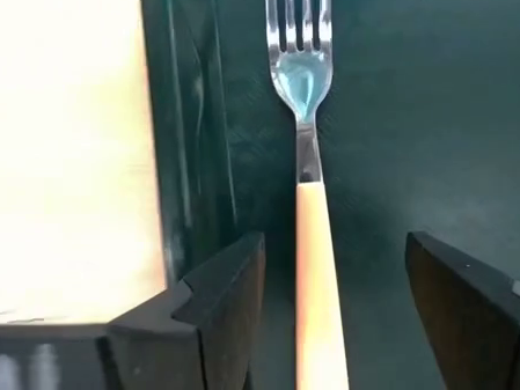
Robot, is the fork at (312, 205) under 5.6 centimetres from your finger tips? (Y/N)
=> Y
